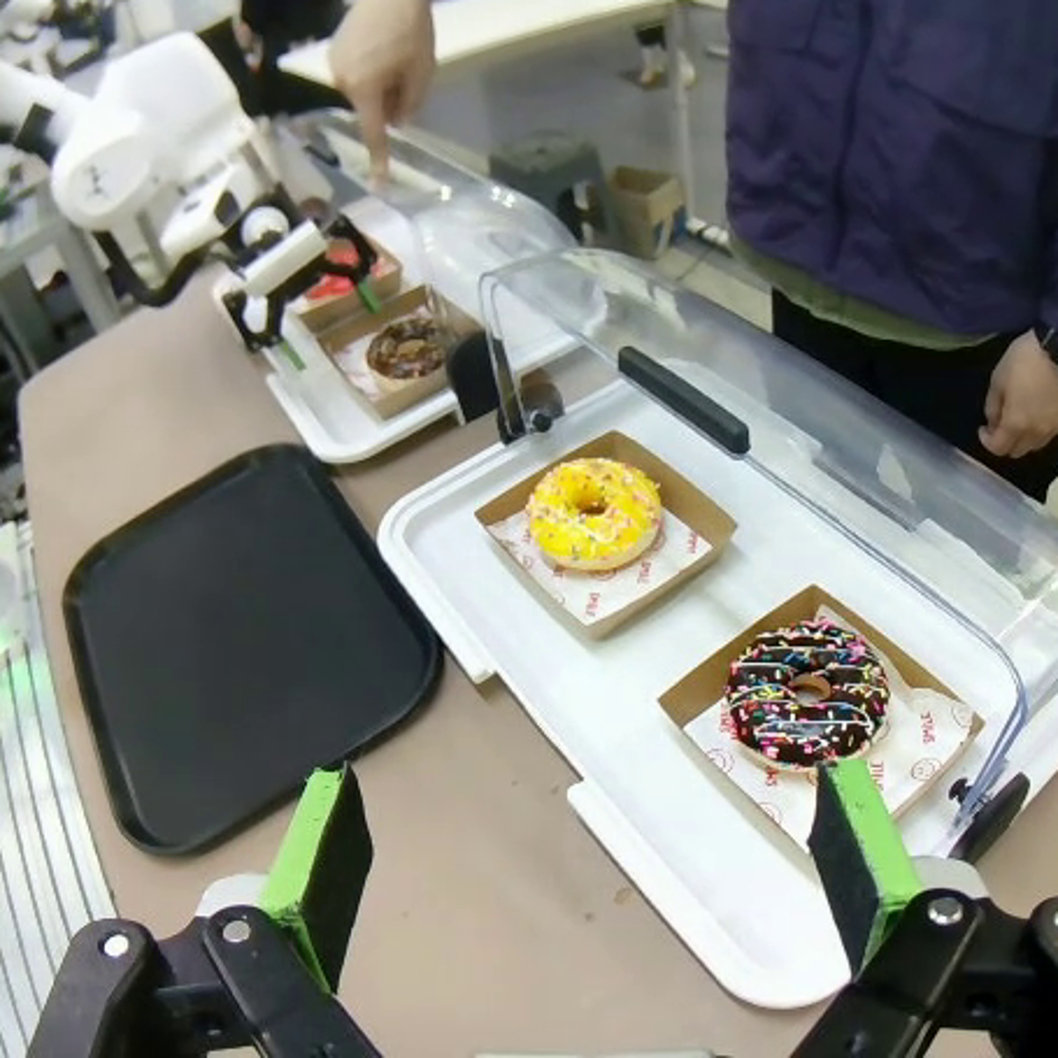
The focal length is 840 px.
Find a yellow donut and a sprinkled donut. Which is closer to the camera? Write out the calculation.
Yellow donut: pixel (591, 510), depth ≈ 58.7 cm
Sprinkled donut: pixel (810, 687), depth ≈ 45.8 cm
Compare the depths: 45.8 < 58.7
Closer to the camera: sprinkled donut
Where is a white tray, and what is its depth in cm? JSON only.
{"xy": [731, 884], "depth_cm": 41.8}
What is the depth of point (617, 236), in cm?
246.1
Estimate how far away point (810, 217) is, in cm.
66.5
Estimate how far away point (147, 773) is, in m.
0.502
